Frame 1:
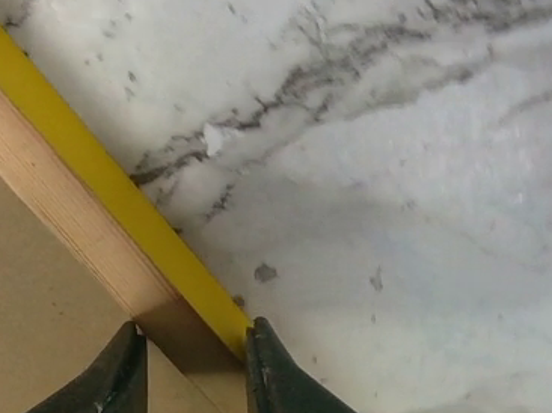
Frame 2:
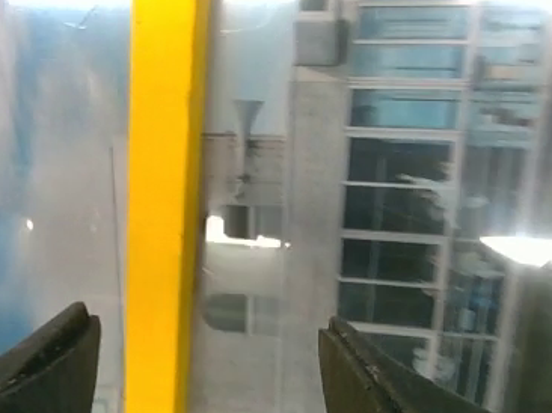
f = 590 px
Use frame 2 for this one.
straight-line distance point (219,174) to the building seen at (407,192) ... 0.07 meters
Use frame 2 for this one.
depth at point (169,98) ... 0.19 meters
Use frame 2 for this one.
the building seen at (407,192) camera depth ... 0.21 meters
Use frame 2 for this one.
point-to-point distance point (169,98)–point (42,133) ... 0.06 meters
